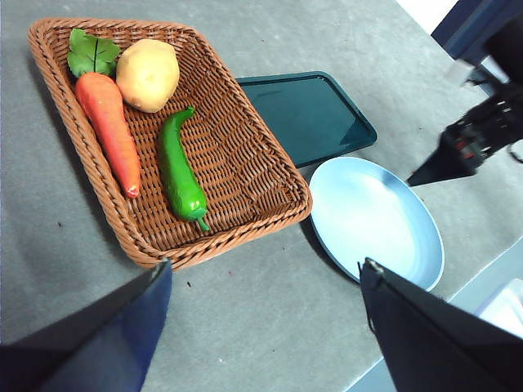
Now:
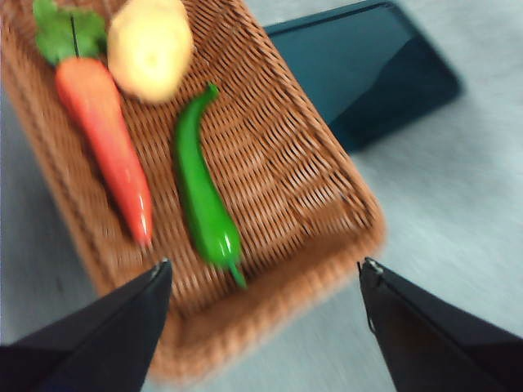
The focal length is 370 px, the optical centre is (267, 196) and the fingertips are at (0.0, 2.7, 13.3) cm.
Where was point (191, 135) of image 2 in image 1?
[173, 134]
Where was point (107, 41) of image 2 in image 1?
[117, 65]
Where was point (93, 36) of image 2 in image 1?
[107, 62]
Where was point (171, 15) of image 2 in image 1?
[166, 53]
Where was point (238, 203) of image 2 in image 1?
[205, 186]
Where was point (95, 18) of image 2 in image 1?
[113, 46]
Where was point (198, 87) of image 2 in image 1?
[179, 108]
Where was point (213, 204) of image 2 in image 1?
[188, 176]
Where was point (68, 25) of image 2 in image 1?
[92, 49]
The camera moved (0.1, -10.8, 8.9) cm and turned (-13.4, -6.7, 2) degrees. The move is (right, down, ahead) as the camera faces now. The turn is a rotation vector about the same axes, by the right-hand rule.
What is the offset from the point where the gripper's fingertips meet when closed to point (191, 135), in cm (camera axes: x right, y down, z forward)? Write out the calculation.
In image 1: (173, 134)
Lens distortion: small
Corrected for the turn = (173, 134) rotated by (13.4, 6.7, -2) degrees = (210, 45)
Parallax in y = 45 - 135 = -90 px
Pixels from centre = 45 - 196 = -151 px
Depth = (focal length · move down - pixels from centre · move ahead) / parallax = (370 · (-10.8) - (-151) · 8.9) / (-90) = (-3996 - (-1343.9)) / (-90) = -2652.1 / (-90) = 29.5 cm
Right of the camera = (x - centre x) · depth / focal length = (191 - 267) · 29.5 / 370 = -6.1 cm
Down from the camera = (y - centre y) · depth / focal length = (135 - 196) · 29.5 / 370 = -4.9 cm
Offset = (right, down, depth) - fingertips = (-6.1, -4.9, 29.5) - (0.0, 2.7, 13.3) = (-6.1, -7.6, 16.2) cm
Between the fingers? no
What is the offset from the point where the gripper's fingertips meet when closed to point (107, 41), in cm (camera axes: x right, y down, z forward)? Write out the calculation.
In image 1: (117, 65)
Lens distortion: small
Corrected for the turn = (117, 65) rotated by (13.4, 6.7, -2) degrees = (145, -30)
Parallax in y = -30 - 41 = -71 px
Pixels from centre = -30 - 196 = -226 px
Depth = (focal length · move down - pixels from centre · move ahead) / parallax = (370 · (-10.8) - (-226) · 8.9) / (-71) = (-3996 - (-2011.4)) / (-71) = -1984.6 / (-71) = 28.0 cm
Right of the camera = (x - centre x) · depth / focal length = (107 - 267) · 28.0 / 370 = -12.1 cm
Down from the camera = (y - centre y) · depth / focal length = (41 - 196) · 28.0 / 370 = -11.7 cm
Offset = (right, down, depth) - fingertips = (-12.1, -11.7, 28.0) - (0.0, 2.7, 13.3) = (-12.1, -14.4, 14.7) cm
Between the fingers? no
